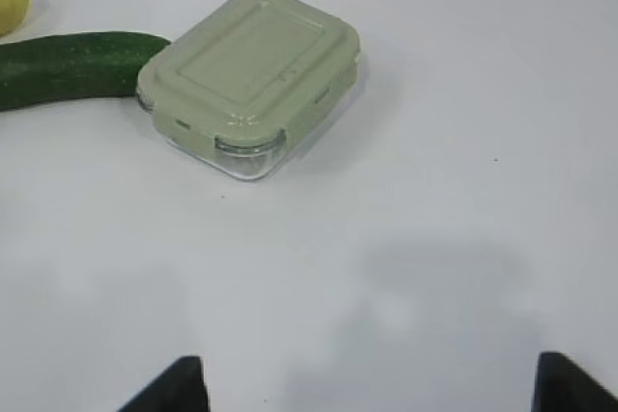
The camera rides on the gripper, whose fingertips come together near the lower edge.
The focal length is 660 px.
(1) I need to center on the cucumber. Shift left or right? Tell me briefly.
Solution: The cucumber is positioned to the gripper's left.
(2) Question for the scene: gripper goes 20cm ahead in its facing direction — is the cucumber still beyond it? (yes/no)
Solution: Yes.
(3) Up or down, and how much, to bring the fingers in line with the cucumber in the wrist camera picture? Use a full sentence.
Solution: The tool-frame vertical offset from the gripper line to the cucumber comes out to 0.9cm up.
